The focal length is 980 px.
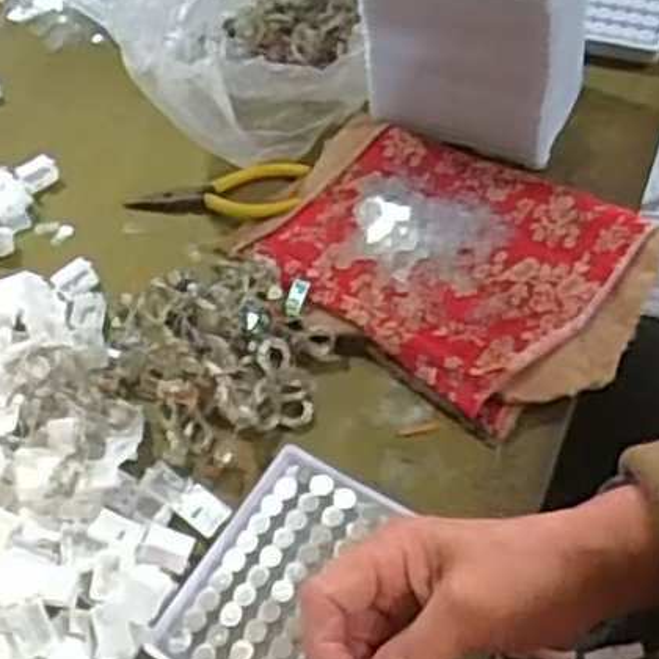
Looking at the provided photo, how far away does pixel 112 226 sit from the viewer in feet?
2.232

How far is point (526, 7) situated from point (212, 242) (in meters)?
0.249

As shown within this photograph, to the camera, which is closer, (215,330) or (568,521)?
(568,521)

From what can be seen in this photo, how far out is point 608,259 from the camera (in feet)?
1.896

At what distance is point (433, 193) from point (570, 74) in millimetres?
112

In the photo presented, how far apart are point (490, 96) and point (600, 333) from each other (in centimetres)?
17.2

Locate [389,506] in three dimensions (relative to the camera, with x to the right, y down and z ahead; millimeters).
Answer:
(32, 92, 518)

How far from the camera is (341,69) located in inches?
26.35

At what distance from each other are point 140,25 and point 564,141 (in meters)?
0.288

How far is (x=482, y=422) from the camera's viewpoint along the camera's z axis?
1.784ft

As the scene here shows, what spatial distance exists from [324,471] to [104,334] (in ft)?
0.568

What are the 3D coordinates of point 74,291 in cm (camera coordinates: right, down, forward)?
(-16.4, -2.5, 63.4)

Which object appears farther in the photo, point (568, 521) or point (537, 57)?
point (537, 57)

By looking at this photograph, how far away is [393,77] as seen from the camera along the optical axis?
0.643 m

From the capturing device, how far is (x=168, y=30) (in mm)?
584

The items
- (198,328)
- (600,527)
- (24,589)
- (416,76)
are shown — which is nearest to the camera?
(600,527)

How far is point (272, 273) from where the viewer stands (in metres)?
0.601

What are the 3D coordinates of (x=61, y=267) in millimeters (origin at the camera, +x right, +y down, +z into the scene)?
(-180, -42, 664)

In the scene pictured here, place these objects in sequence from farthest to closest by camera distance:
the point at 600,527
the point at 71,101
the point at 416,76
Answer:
1. the point at 71,101
2. the point at 416,76
3. the point at 600,527

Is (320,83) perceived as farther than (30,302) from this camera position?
Yes

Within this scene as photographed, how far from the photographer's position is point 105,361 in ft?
1.965

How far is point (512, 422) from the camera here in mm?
541

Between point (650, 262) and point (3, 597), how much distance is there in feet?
1.299
